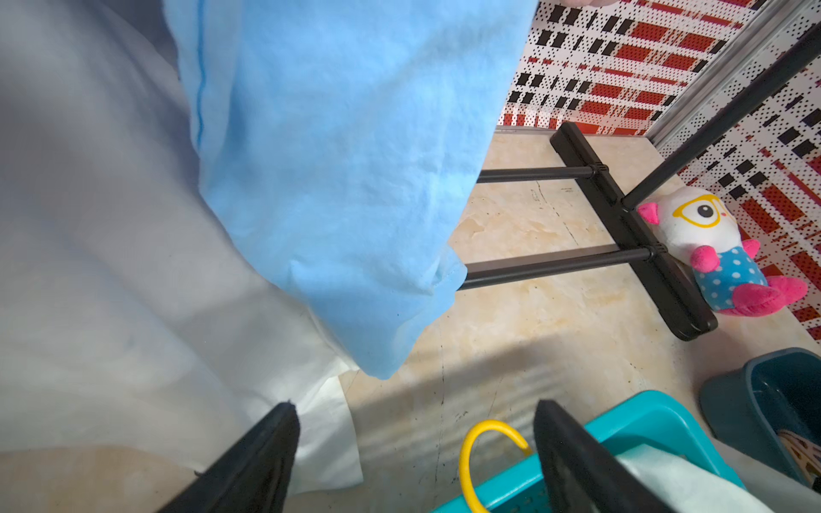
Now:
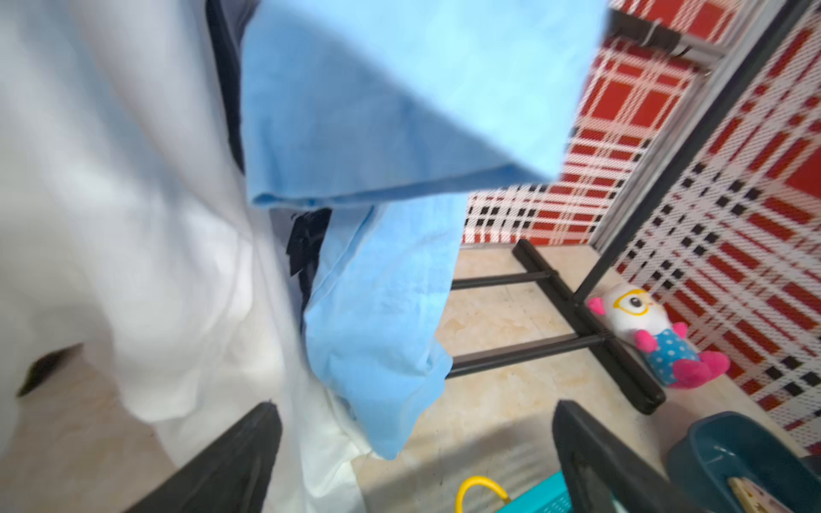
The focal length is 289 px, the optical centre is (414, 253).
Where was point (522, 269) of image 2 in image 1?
[560, 163]
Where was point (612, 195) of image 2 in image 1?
[700, 65]
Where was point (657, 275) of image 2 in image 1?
[727, 179]
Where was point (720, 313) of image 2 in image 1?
[799, 231]
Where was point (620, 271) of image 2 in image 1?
[679, 172]
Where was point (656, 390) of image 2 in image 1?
[707, 316]
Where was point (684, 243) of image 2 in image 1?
[784, 137]
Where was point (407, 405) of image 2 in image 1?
[405, 328]
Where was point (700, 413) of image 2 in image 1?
[747, 342]
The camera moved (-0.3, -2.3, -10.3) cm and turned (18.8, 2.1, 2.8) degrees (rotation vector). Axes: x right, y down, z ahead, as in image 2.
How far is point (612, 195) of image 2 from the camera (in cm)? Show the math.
Match in image 1: (700, 65)
Lens distortion: small, but non-square pixels can throw off triangulation
Depth ~ 79.1 cm
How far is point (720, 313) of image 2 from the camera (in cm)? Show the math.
Match in image 1: (799, 231)
Lens distortion: small
Without the rotation = (799, 231) rotated by (-18.8, -2.1, -2.8) degrees = (778, 308)
Disparity in x = 778 - 720 = 58 px
Pixels from centre = 778 - 414 = 364 px
Depth = (focal length * move right - pixels from centre * move ahead) / disparity = (289 * (-0.3) - 364 * (-10.3)) / 58 = (-86.7 - (-3749.2)) / 58 = 3662.5 / 58 = 63.1 cm
